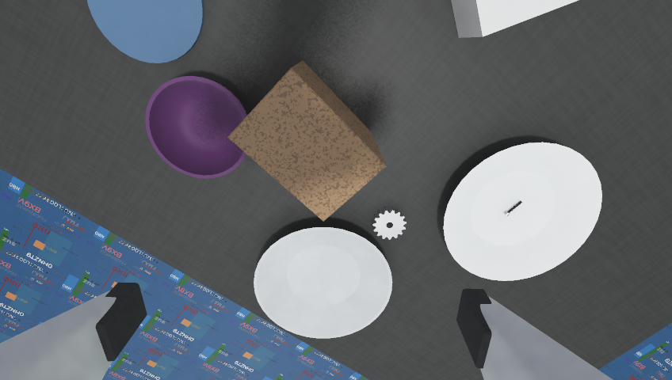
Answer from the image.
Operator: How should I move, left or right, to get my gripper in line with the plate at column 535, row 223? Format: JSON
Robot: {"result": "right"}
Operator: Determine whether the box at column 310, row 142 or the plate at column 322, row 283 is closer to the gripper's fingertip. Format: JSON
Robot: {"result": "box"}
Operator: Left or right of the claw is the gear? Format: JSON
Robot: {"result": "right"}
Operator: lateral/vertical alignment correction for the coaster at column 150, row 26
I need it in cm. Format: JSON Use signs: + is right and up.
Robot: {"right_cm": -14.0, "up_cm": 8.0}
